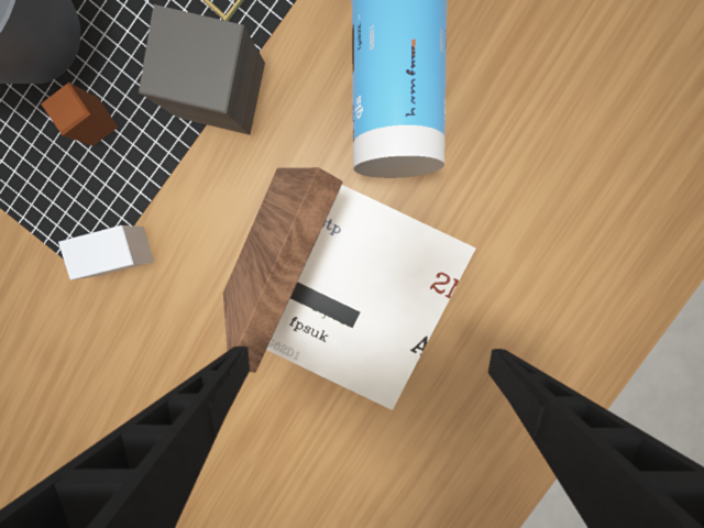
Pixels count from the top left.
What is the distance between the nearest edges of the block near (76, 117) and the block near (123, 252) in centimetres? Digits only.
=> 6
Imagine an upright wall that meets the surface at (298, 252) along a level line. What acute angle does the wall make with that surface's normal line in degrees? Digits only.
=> 30
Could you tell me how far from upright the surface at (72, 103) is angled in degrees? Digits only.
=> 88
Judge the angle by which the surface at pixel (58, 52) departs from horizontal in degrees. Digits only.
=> 64
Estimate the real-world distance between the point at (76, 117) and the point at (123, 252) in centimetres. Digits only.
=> 9
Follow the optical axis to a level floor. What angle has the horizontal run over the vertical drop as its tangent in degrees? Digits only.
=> 5
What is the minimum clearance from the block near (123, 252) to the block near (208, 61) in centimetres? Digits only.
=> 8
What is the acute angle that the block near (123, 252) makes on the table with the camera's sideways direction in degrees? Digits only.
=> 14
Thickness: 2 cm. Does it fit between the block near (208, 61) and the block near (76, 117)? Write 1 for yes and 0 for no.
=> 1
